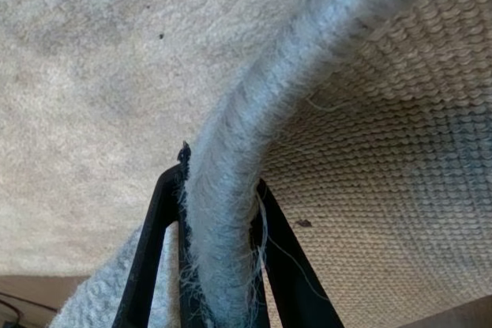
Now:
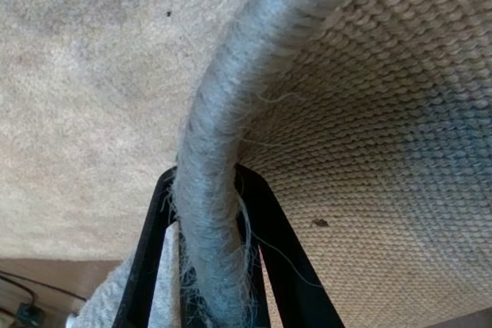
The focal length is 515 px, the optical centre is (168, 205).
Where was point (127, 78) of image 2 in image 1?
[120, 96]
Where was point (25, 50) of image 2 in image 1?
[22, 69]
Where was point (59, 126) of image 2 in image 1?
[52, 143]
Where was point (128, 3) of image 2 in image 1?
[123, 26]
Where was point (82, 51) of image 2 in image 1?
[77, 71]
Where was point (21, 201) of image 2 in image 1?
[11, 217]
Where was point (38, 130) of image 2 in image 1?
[31, 146]
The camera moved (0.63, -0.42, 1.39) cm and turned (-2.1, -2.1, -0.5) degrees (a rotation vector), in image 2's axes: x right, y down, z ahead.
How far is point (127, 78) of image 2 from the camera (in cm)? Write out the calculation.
In image 1: (120, 96)
Lens distortion: small
With the camera's turn undone = (120, 96) rotated by (2.1, 2.1, 0.5) degrees = (140, 76)
Shift in x = 140 − 127 = 13 px
Pixels from centre = 140 − 168 = -28 px
Depth = (focal length × move right − pixels from centre × move ahead) ÷ shift = (515 × 0.63 − (-28) × 1.39) ÷ 13 = (324.45 − (-38.92)) ÷ 13 = 363.37 ÷ 13 = 28.0 cm
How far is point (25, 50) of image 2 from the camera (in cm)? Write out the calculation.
In image 1: (22, 69)
Lens distortion: small
With the camera's turn undone = (22, 69) rotated by (2.1, 2.1, 0.5) degrees = (42, 49)
Shift in x = 42 − 25 = 17 px
Pixels from centre = 42 − 168 = -126 px
Depth = (focal length × move right − pixels from centre × move ahead) ÷ shift = (515 × 0.63 − (-126) × 1.39) ÷ 17 = (324.45 − (-175.14)) ÷ 17 = 499.59 ÷ 17 = 29.4 cm
